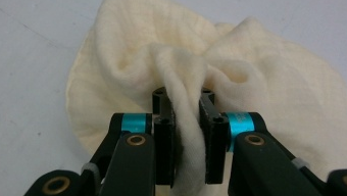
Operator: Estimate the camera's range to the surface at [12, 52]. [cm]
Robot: Roughly 18.5 cm from the viewpoint.
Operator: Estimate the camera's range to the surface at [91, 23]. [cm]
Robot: Roughly 19.3 cm from the viewpoint.
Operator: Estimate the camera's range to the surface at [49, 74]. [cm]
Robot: Roughly 17.5 cm from the viewpoint.
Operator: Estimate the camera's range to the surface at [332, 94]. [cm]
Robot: Roughly 14.8 cm from the viewpoint.
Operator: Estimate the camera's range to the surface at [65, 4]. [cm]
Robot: Roughly 20.3 cm from the viewpoint.
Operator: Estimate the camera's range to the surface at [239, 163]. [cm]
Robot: Roughly 6.8 cm from the viewpoint.
